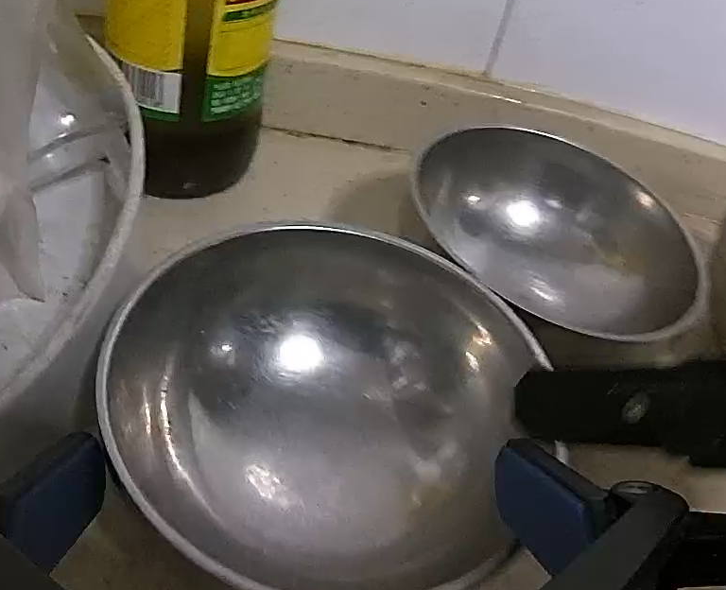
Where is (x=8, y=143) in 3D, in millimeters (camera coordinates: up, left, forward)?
(46, 105, 189)

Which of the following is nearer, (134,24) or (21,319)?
(21,319)

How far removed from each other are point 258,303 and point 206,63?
0.103 m

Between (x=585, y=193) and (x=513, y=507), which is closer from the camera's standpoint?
(x=513, y=507)

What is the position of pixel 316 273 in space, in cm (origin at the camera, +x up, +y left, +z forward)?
(0.6, 1.3, 20.0)

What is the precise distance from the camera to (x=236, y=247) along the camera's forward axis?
0.192 m

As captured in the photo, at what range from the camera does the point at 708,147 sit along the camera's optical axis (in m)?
0.356

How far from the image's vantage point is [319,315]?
197 millimetres

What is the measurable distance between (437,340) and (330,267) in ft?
0.122

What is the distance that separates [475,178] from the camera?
26.8cm

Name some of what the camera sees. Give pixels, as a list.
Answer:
- white round condiment rack [111, 214]

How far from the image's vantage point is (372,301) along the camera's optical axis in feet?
0.654

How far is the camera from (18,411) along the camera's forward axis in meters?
0.140

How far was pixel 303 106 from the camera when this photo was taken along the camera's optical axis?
13.04 inches

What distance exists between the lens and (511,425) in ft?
0.564

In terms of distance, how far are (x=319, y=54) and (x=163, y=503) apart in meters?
0.242

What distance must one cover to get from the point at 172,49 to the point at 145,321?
0.382ft

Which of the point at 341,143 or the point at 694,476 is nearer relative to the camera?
the point at 694,476
